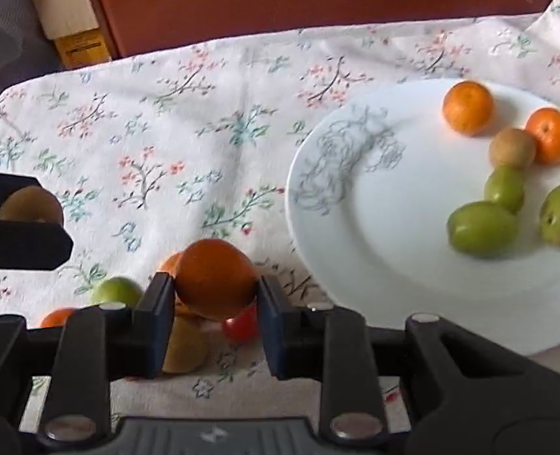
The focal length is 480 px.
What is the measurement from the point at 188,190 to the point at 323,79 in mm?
135

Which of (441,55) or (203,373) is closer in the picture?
(203,373)

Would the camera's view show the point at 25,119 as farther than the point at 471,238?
Yes

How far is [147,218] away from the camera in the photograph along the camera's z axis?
11.39 inches

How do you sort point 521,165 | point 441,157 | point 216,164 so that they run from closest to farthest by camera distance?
point 521,165
point 441,157
point 216,164

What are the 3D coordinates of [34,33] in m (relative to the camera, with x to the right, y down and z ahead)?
(-0.309, -0.243, 0.523)

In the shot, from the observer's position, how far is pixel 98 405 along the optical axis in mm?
62

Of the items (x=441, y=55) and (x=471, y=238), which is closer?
(x=471, y=238)

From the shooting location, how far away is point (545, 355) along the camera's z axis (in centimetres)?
19.5

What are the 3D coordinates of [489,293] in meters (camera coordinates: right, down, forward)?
(0.102, 0.034, 0.219)

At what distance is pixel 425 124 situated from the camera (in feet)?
0.990

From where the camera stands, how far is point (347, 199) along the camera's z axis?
26.8 centimetres

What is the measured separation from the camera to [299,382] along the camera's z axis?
20.8cm

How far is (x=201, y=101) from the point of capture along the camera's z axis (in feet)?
1.181

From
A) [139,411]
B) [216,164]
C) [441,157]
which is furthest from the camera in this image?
[216,164]

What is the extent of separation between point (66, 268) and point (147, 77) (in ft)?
0.656

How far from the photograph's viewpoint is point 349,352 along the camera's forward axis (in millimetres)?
86

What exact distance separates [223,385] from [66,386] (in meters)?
0.153

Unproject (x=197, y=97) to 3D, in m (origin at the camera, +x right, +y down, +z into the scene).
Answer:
(-0.064, -0.102, 0.367)

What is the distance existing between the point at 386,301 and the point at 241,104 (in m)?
0.198

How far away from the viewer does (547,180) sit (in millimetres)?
255

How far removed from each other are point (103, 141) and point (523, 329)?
0.309 m

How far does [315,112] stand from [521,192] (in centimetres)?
15.7
